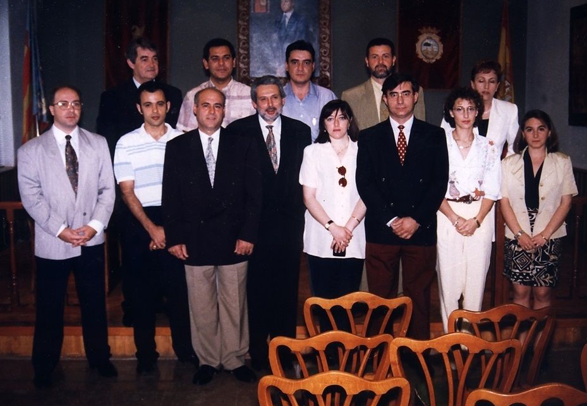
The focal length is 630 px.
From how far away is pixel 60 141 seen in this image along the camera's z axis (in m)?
3.56

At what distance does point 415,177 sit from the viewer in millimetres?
3496

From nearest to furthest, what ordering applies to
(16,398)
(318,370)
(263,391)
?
(263,391), (318,370), (16,398)

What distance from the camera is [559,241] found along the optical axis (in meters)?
3.77

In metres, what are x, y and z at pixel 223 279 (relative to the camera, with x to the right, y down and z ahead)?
(-0.40, 0.44, 3.61)

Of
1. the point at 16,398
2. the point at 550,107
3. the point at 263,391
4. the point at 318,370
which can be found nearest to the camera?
the point at 263,391

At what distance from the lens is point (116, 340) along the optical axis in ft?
13.7

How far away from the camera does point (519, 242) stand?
3.75 metres

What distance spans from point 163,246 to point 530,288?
2.21 meters

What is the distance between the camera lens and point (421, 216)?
3.48 meters

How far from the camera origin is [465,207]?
3.61m

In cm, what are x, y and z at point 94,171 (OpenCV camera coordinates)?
(-114, -18, 362)

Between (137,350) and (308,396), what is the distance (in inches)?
74.8

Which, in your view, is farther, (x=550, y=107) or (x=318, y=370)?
(x=550, y=107)

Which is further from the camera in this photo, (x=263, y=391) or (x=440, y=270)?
(x=440, y=270)

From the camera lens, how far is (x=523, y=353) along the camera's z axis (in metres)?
2.43

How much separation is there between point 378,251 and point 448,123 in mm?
856

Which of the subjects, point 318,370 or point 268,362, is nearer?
point 318,370

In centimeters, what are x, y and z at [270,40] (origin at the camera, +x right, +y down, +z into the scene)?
(-29, -198, 772)

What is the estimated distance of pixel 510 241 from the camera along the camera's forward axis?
151 inches

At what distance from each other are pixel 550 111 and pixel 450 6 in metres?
1.78

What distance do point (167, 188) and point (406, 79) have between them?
1453mm

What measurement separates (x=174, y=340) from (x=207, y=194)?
39.8 inches
